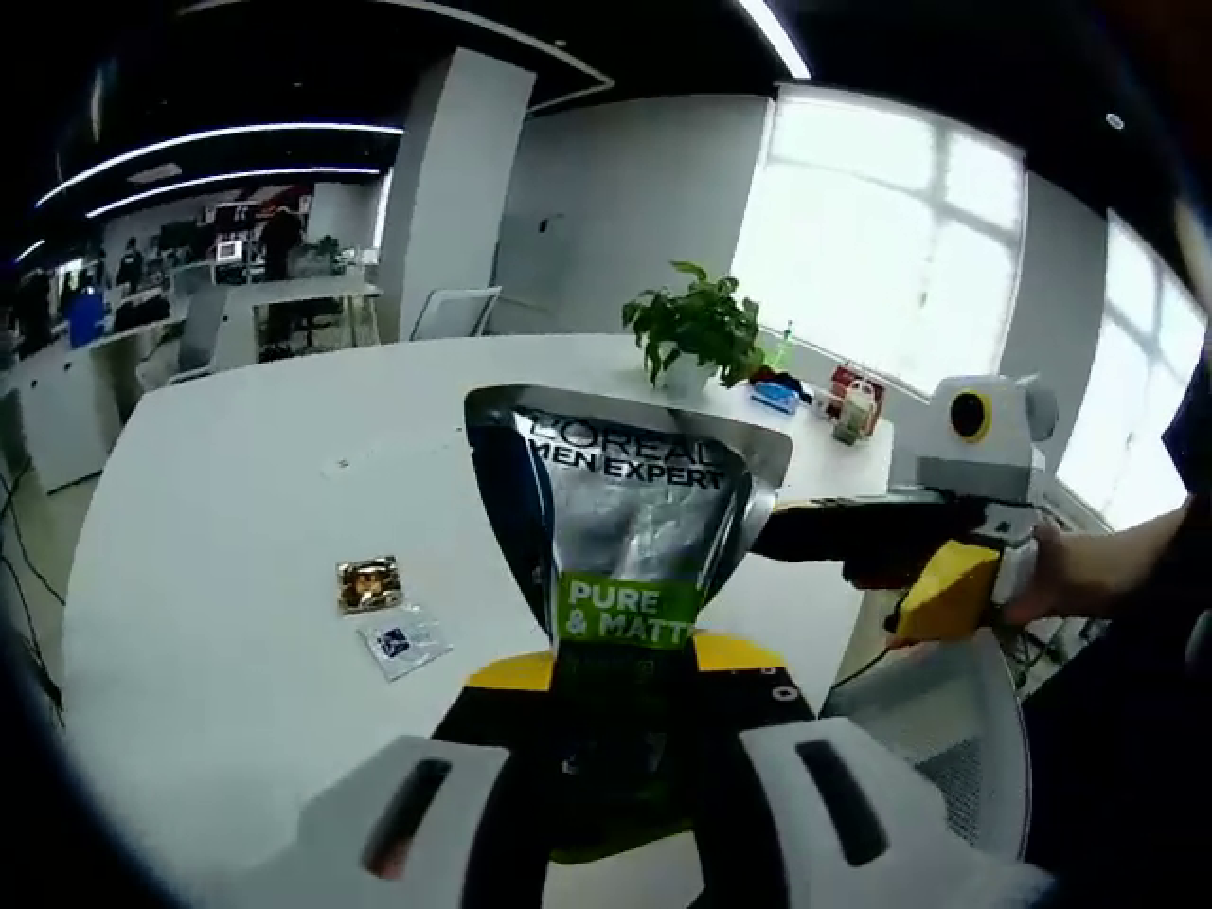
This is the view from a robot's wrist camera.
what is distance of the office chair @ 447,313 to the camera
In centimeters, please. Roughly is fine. The office chair @ 447,313 sits about 116cm away.
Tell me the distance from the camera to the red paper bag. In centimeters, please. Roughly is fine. Approximately 125cm.
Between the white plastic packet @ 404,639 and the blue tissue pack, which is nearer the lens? The white plastic packet, it seems.
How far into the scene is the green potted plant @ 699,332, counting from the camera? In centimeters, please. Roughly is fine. 92cm from the camera.
